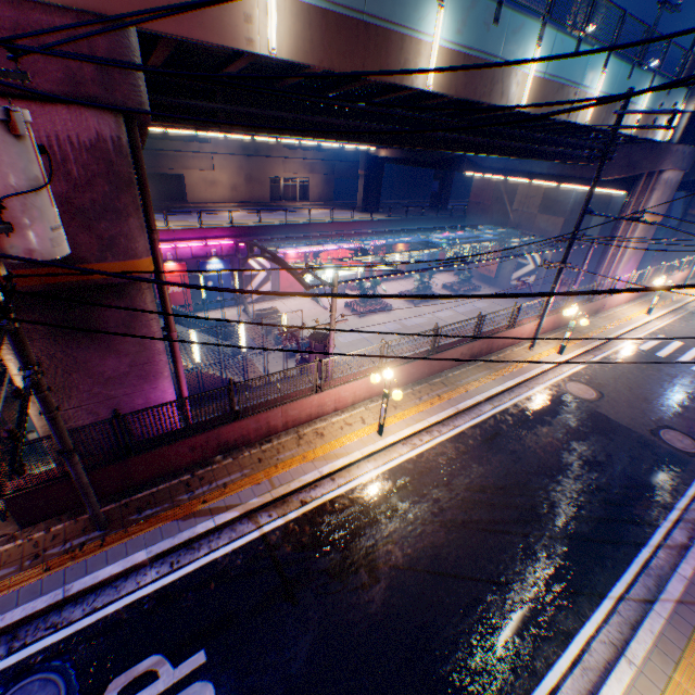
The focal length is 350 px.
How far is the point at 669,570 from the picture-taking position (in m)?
7.94

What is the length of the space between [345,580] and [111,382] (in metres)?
7.25

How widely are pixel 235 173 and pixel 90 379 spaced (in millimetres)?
45679

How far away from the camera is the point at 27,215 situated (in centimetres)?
405

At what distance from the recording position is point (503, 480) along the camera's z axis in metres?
9.86

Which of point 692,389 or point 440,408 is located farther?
point 692,389

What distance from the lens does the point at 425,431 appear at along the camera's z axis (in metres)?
11.3

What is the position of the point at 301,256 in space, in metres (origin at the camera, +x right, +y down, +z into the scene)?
(-4.52, -8.87, 34.00)

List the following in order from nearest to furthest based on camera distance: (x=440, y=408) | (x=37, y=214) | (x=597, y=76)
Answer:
(x=37, y=214) → (x=440, y=408) → (x=597, y=76)

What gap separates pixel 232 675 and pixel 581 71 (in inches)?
860

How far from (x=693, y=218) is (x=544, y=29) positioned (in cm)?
3017

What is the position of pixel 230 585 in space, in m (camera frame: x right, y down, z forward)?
(-2.36, 4.82, 7.03)

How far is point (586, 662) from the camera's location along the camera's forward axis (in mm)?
6352

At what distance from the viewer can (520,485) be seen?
9.73m

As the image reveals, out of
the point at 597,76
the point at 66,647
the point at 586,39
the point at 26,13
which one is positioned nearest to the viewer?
the point at 26,13

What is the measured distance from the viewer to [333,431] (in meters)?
10.8

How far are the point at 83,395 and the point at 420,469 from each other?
8.99 m

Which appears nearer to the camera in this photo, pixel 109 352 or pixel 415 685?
pixel 415 685

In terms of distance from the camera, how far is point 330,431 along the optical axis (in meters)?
10.7

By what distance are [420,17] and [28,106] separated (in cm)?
966

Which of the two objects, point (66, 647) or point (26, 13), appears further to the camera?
point (66, 647)

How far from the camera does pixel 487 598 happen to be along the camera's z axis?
282 inches

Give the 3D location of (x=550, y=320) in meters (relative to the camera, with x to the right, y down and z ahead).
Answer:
(10.34, -1.36, 17.75)
